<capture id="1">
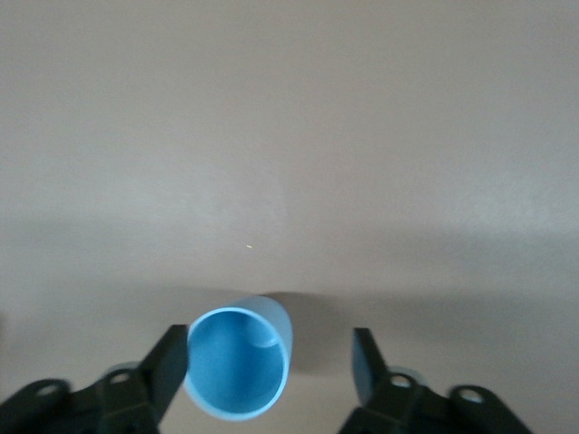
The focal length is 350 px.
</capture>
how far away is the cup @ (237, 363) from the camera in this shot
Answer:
31.3 centimetres
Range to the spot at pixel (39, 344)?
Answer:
36.8 centimetres
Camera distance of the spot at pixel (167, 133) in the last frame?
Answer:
35.8 centimetres
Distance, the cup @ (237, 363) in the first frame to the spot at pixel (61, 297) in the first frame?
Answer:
20.6 centimetres
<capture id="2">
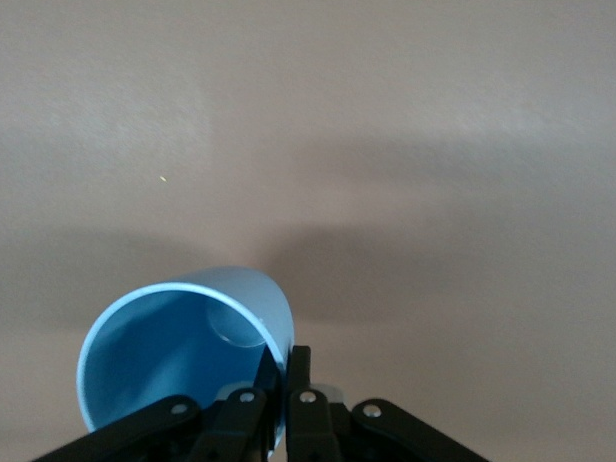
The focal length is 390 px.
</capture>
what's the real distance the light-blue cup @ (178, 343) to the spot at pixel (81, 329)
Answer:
14.1 centimetres
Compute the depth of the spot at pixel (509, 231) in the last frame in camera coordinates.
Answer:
30.9 centimetres
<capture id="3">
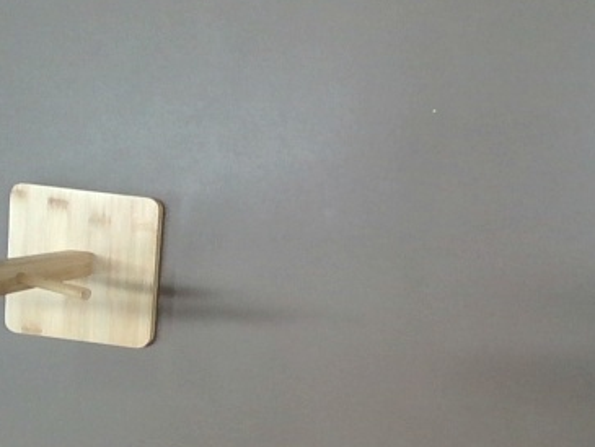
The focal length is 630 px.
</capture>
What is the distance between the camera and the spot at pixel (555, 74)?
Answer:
61.8 centimetres
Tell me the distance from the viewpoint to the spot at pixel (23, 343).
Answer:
72.6 centimetres
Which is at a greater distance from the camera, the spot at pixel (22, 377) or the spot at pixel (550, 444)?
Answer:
the spot at pixel (22, 377)
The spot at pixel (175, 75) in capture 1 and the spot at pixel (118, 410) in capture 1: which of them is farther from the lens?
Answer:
the spot at pixel (175, 75) in capture 1
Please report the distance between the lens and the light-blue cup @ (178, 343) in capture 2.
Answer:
20.9 centimetres
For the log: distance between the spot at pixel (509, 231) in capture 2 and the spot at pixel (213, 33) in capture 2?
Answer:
26.7 centimetres
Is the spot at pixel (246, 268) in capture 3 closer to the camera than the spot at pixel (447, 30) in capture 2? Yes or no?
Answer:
no
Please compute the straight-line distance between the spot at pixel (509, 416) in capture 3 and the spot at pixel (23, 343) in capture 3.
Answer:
53.3 centimetres
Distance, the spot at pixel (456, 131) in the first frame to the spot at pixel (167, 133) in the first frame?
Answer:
28.5 centimetres
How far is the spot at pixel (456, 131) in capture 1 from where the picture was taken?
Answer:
33.1 centimetres
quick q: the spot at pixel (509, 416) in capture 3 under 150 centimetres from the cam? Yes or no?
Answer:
yes
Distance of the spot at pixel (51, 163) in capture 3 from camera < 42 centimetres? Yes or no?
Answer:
no
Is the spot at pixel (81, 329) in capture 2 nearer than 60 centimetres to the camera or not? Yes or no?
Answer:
yes
